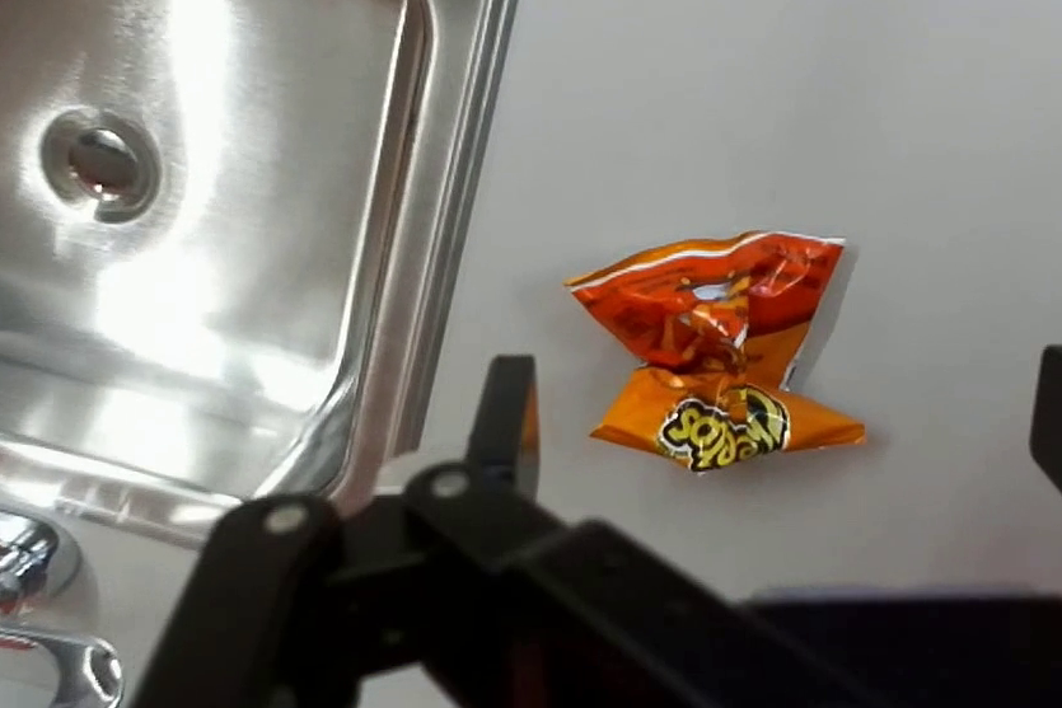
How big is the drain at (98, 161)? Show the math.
Physical span ≈ 7.2 cm
Endpoints: (44, 132), (154, 192)
Apparent span = √((154 − 44)² + (192 − 132)²) = 125 px
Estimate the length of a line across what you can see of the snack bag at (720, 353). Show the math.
Physical span ≈ 9.2 cm
Endpoints: (700, 240), (739, 460)
Apparent span = √((739 − 700)² + (460 − 240)²) = 223 px
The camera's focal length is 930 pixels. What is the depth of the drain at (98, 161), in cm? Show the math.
Depth = focal length × physical span / apparent span = 930 × 7.2 / 125 = 53.6 cm
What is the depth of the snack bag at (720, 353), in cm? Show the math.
Depth = focal length × physical span / apparent span = 930 × 9.2 / 223 = 38.4 cm
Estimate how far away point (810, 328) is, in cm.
40.6
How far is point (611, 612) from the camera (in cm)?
8.4
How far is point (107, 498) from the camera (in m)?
0.487
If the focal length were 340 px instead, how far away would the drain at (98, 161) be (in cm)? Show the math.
Depth = focal length × physical span / apparent span = 340 × 7.2 / 125 = 19.6 cm
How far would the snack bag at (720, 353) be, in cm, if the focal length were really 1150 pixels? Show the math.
Depth = focal length × physical span / apparent span = 1150 × 9.2 / 223 = 47.4 cm
